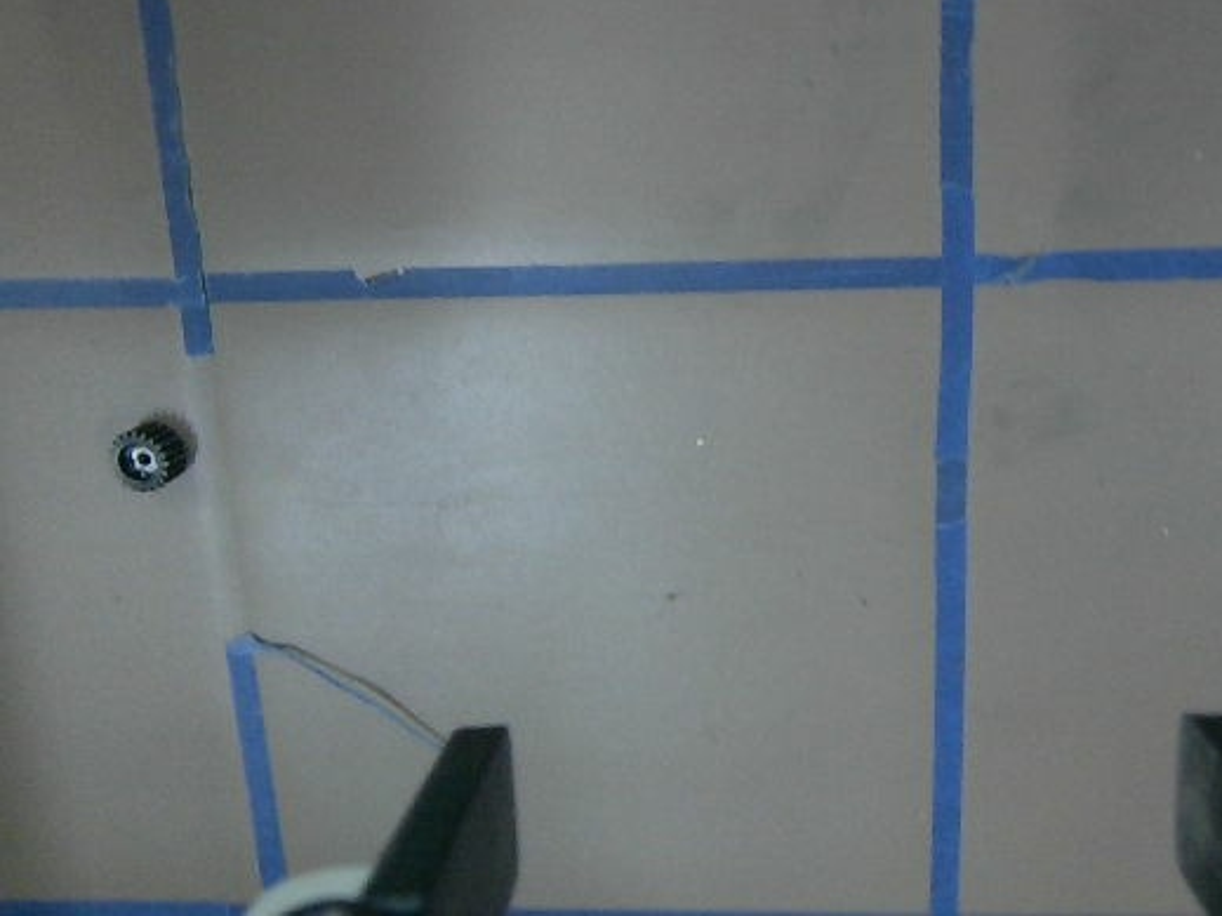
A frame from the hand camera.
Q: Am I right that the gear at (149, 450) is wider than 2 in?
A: Nope.
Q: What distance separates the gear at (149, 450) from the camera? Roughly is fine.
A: Approx. 14 in.
